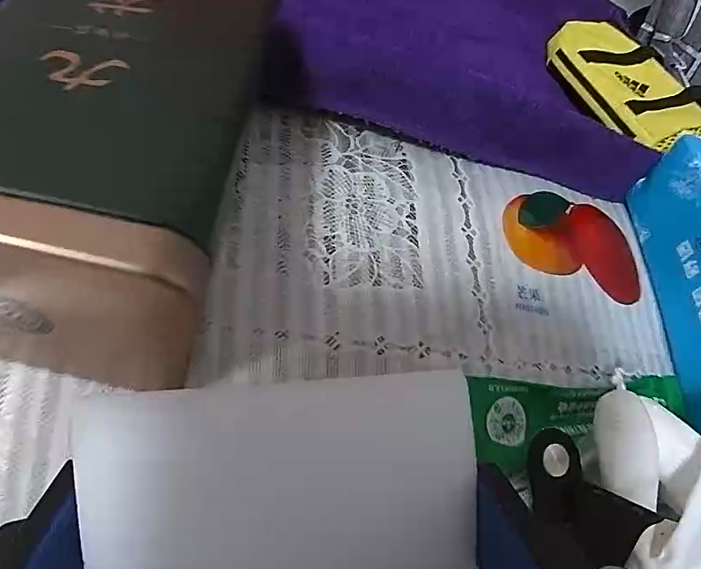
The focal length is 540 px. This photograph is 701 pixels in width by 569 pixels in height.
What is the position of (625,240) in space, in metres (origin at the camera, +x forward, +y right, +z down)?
(0.250, 0.140, -0.024)

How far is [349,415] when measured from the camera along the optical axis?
102 mm

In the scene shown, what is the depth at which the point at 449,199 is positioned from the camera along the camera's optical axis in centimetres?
21.4

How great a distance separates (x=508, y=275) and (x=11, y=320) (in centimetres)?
17.1

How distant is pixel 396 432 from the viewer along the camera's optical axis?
10.4 cm

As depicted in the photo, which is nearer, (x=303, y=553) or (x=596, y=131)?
(x=303, y=553)

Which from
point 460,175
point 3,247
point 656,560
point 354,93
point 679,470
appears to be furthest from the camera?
point 460,175

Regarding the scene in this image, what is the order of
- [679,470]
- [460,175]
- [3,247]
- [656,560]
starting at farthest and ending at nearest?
[460,175] > [679,470] > [656,560] > [3,247]

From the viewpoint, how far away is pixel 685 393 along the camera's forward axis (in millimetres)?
208

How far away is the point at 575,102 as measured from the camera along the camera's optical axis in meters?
0.288

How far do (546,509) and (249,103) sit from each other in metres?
0.140

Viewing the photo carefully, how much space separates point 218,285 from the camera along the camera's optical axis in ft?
0.530

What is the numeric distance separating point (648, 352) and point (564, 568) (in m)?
0.174

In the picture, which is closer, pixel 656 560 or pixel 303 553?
pixel 303 553

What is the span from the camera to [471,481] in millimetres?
107

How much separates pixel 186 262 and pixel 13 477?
7.9cm

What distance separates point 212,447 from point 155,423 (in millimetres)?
11

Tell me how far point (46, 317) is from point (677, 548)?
6.80 inches

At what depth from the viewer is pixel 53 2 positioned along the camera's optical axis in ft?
0.376

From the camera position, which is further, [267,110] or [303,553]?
[267,110]

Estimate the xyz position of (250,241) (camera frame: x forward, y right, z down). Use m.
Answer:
(0.173, -0.032, -0.014)

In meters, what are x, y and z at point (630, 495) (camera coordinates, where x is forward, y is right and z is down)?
(0.138, 0.086, 0.060)

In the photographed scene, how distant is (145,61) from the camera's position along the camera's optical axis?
112 millimetres
